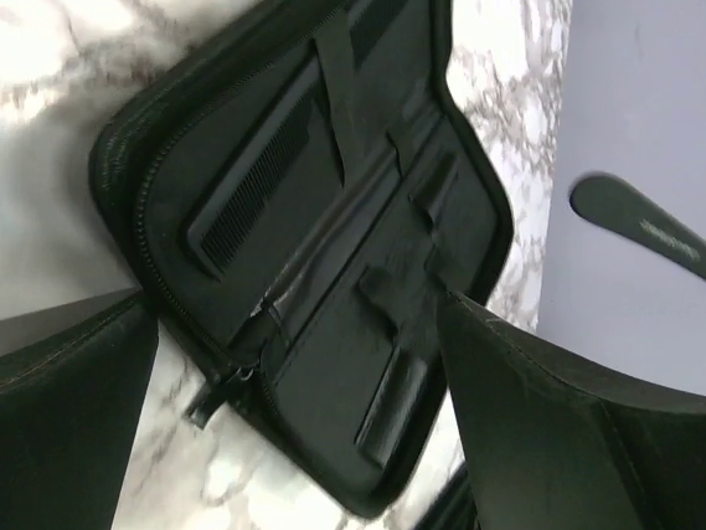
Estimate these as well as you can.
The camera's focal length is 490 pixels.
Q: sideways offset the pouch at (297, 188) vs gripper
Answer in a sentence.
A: I'd say 0.2 centimetres left.
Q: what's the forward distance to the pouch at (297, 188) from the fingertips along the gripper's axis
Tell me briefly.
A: Close to 5.6 centimetres.
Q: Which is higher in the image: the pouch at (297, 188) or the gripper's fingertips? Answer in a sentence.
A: The pouch at (297, 188) is higher in the image.
